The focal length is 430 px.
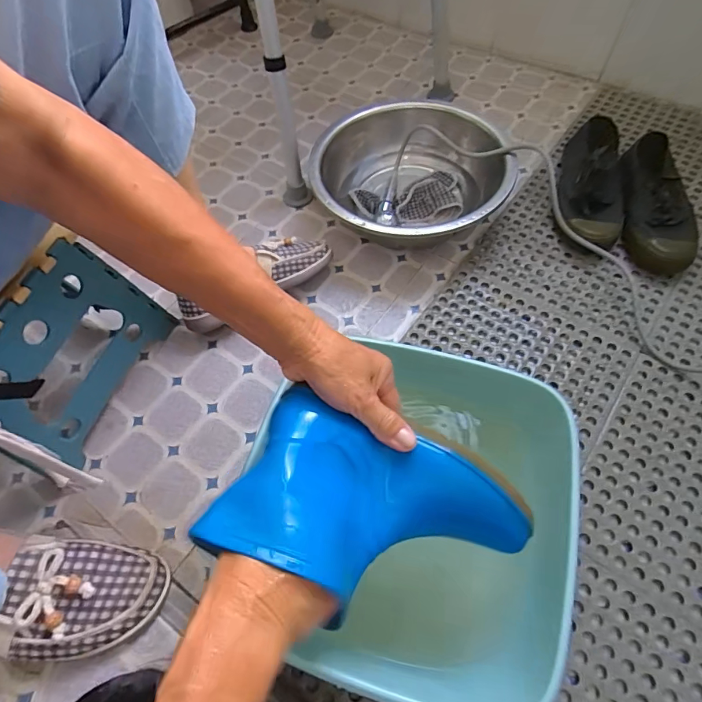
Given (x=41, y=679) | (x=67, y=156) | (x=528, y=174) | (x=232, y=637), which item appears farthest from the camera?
(x=528, y=174)

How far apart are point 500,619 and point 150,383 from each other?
1.784 feet

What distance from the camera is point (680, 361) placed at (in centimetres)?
60.0

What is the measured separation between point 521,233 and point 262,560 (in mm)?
667

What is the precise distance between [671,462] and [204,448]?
600 millimetres

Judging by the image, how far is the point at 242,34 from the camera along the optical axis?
45.85 inches

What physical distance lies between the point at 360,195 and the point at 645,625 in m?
0.721

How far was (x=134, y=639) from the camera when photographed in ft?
1.283

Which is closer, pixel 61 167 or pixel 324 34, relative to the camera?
pixel 61 167

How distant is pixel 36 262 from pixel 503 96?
97.3 centimetres

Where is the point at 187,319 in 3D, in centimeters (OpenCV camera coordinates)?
(-24.1, -4.6, 63.7)

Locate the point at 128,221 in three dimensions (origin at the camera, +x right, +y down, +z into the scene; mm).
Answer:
(-153, -89, 298)

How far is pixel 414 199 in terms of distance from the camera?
76.0 cm

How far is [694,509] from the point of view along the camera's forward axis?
509 mm

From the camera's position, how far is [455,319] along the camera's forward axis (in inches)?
25.96

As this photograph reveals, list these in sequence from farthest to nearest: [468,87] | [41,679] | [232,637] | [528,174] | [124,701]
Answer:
1. [468,87]
2. [528,174]
3. [41,679]
4. [124,701]
5. [232,637]

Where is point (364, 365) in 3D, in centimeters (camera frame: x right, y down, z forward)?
(1.1, 1.2, 34.7)

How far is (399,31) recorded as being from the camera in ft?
3.660

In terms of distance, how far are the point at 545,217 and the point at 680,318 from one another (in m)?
0.263

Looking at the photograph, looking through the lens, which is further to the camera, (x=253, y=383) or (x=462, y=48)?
(x=462, y=48)

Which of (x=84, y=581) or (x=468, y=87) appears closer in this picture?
(x=84, y=581)

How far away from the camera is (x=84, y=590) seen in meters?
0.369

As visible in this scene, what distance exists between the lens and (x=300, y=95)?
101.3cm
